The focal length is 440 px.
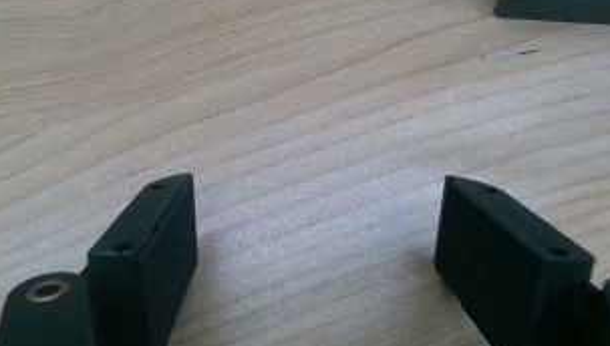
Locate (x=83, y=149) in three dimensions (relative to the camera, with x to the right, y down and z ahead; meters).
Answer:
(-0.064, -0.007, 0.121)

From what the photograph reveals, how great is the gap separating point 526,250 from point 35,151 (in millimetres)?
124

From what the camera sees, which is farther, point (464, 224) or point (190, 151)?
point (190, 151)

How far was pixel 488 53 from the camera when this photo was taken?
5.83 inches

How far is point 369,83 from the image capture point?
139mm

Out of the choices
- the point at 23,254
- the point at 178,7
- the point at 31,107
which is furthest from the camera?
the point at 178,7

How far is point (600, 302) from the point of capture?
0.064m

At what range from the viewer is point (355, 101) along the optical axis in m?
0.135

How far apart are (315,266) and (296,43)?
7.6cm

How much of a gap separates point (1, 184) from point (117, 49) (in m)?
0.056

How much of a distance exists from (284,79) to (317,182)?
1.48 inches

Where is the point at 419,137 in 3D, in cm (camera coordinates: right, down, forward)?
(3.3, -1.0, 13.0)

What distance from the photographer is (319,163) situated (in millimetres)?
123

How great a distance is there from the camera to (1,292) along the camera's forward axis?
0.328 feet

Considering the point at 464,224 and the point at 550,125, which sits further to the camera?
the point at 550,125

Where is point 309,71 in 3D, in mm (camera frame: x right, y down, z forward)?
(1, -32, 140)

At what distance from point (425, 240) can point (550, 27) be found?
9.6 centimetres

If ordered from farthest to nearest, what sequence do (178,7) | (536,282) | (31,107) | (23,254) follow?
(178,7) > (31,107) > (23,254) > (536,282)

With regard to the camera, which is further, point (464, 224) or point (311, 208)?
point (311, 208)

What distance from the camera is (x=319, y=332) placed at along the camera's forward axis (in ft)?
0.330

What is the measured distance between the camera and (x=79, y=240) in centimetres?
10.8

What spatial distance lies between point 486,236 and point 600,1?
118mm

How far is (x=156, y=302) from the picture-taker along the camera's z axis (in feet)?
0.226
